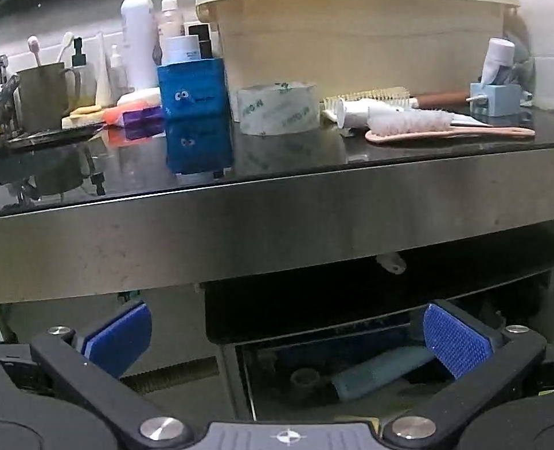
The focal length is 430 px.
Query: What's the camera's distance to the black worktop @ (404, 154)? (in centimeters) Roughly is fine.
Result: Its depth is about 32 centimeters.
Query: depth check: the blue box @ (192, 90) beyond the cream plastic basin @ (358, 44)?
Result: Yes.
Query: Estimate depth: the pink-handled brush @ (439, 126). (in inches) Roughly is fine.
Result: The depth is 14 inches.
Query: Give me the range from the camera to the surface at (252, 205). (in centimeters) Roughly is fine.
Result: Maybe 29 centimeters.
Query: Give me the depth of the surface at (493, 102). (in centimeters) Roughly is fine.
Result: It's 44 centimeters away.
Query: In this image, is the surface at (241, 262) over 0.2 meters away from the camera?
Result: Yes.
